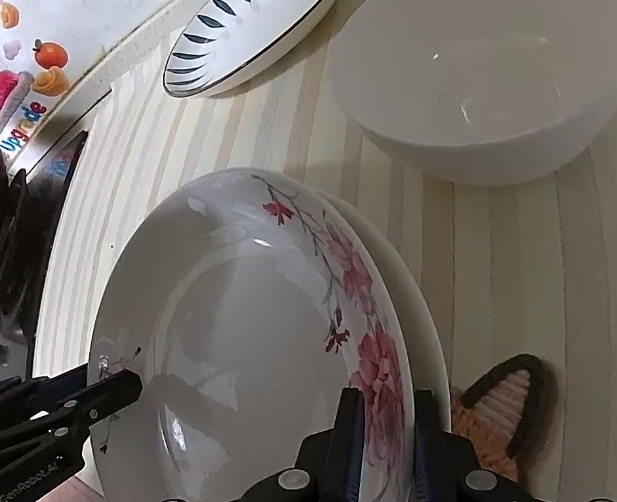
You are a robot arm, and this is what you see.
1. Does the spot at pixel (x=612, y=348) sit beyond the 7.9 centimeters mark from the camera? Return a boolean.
true
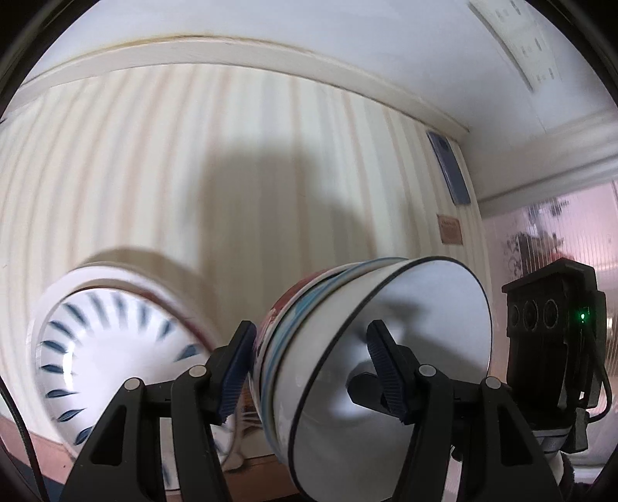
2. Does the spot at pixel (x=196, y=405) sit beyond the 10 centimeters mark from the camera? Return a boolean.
false
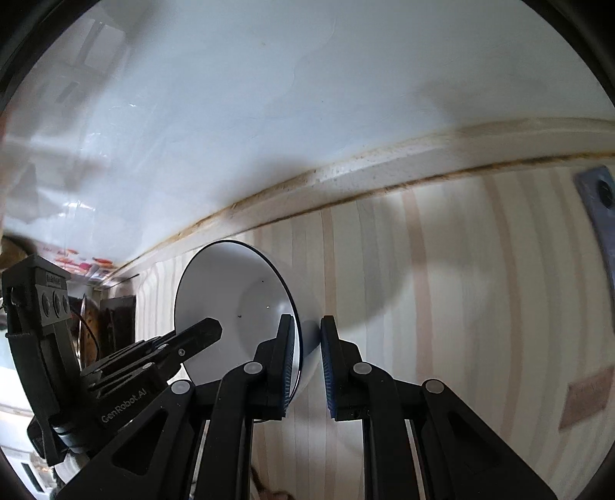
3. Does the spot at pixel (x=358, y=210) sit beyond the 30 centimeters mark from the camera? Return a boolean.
false
